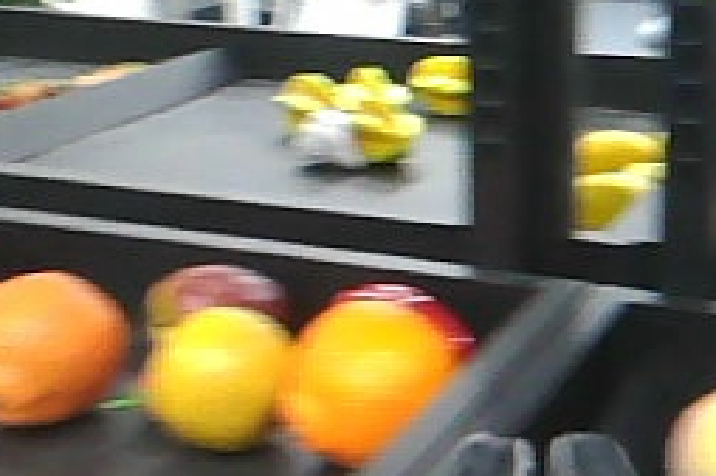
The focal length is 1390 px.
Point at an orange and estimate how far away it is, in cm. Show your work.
Pixel: (32, 342)
Edges: (36, 271), (36, 423)
Apparent size = 423 − 271 = 152 px
Physical size ≈ 9.0 cm
Depth = focal length × physical size / apparent size = 1390 × 9.0 / 152 = 82.3 cm
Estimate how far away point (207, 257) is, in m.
0.96
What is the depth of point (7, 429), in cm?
83.3
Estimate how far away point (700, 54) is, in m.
0.84
